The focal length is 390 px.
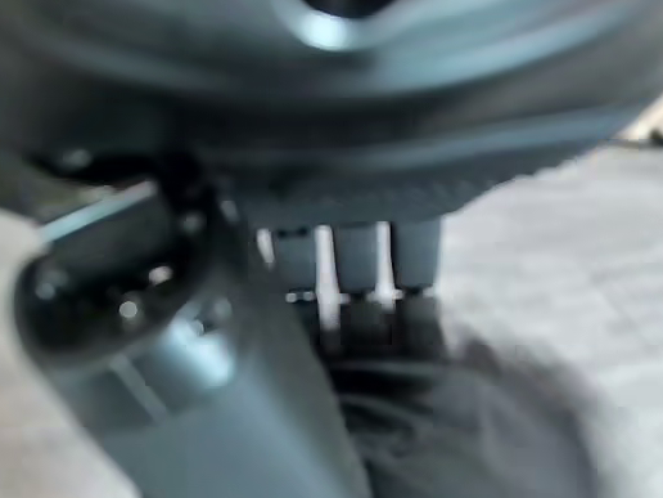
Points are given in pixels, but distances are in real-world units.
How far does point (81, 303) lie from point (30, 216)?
0.045 ft

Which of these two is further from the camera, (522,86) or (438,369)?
(438,369)

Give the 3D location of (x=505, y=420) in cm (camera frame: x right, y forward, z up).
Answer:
(5.7, 12.4, -5.6)

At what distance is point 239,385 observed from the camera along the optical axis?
5.4cm

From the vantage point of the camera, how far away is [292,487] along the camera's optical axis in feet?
0.222

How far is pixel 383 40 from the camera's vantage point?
0.045 m

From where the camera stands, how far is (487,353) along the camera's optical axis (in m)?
0.153

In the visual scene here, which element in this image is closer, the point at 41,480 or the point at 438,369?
the point at 438,369

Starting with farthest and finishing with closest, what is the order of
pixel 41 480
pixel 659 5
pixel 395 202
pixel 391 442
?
pixel 41 480
pixel 391 442
pixel 395 202
pixel 659 5

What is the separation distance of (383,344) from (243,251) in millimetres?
98

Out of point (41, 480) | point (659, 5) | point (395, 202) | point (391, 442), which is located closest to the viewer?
point (659, 5)

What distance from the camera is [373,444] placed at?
0.387 ft

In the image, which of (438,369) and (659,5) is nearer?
(659,5)

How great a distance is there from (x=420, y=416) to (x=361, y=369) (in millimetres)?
26

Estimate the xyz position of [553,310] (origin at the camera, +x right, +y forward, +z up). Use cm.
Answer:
(45.2, 76.7, -12.6)

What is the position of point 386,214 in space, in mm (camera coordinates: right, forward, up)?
(12, 87, 8)

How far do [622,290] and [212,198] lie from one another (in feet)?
3.324

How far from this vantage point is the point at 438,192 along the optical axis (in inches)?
2.95

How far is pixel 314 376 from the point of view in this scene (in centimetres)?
7.2

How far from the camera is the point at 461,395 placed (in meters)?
0.127

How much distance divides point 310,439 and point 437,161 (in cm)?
5.1

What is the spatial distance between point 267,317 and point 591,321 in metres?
0.900

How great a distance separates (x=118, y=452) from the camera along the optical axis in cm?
5.4
